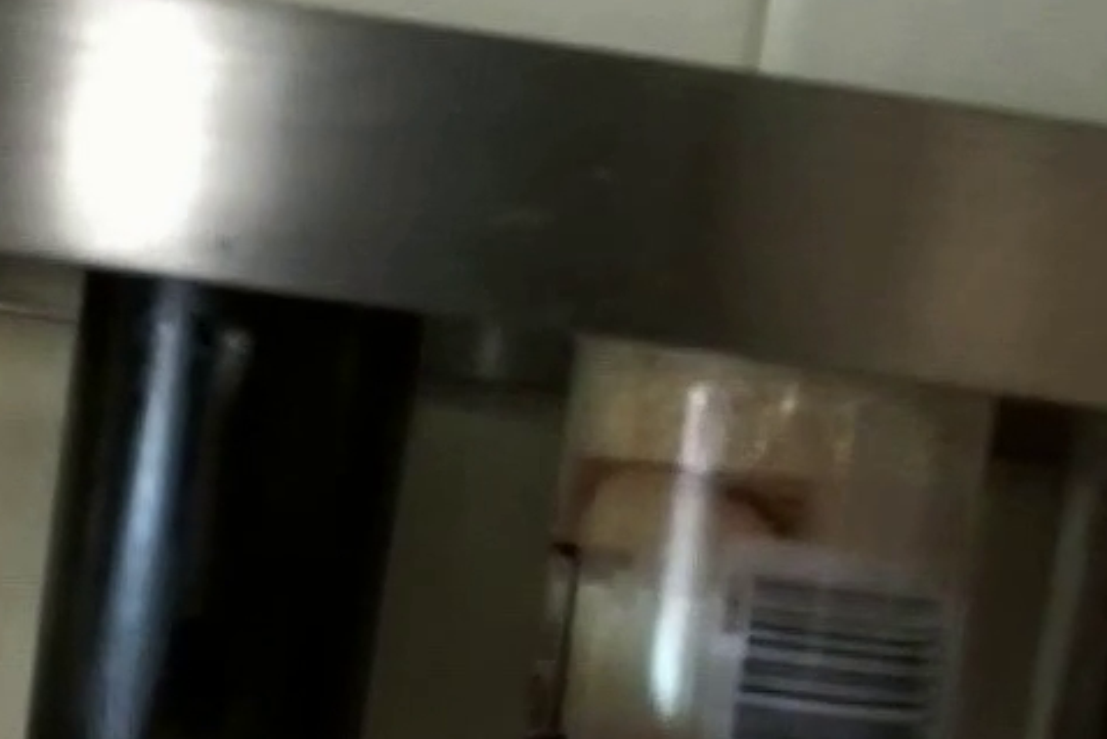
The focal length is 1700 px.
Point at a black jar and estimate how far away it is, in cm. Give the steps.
Pixel: (232, 587)
Edges: (46, 576), (377, 620)
Size in the image = √((377 - 46)² + (620 - 576)²) = 334 px
Real size ≈ 3.8 cm
Distance from the camera = focal length × real size / size in the image = 1700 × 3.8 / 334 = 19.3 cm
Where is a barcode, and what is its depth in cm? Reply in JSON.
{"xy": [823, 682], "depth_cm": 16.4}
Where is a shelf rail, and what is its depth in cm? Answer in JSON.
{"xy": [336, 149], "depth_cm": 14.7}
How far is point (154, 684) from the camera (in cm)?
18.6
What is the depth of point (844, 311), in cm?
15.1
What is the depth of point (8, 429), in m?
0.235
